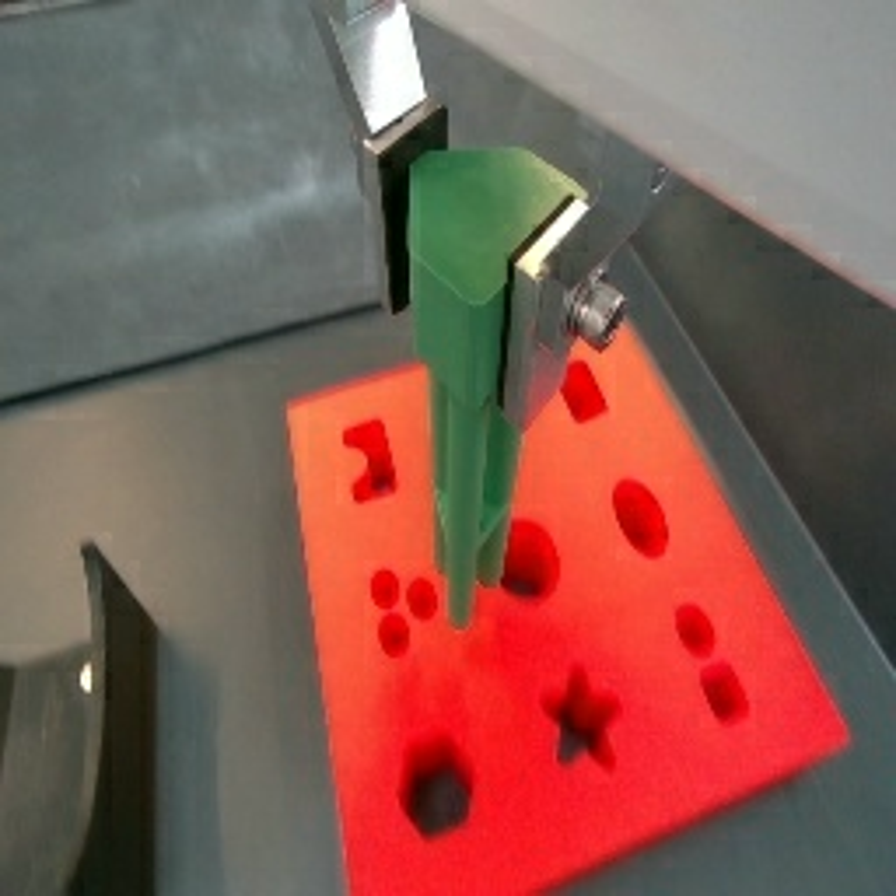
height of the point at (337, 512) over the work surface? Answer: 1.9in
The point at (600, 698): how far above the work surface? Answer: 1.8in
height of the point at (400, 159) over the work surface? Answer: 9.2in
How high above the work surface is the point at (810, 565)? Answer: 0.0in
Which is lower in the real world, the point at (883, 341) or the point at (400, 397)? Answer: the point at (400, 397)
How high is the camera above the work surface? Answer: 12.0in
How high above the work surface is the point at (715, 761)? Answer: 1.9in
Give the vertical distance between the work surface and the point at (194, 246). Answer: 1.6in
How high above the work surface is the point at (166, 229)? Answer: 2.0in
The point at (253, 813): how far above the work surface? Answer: 0.0in
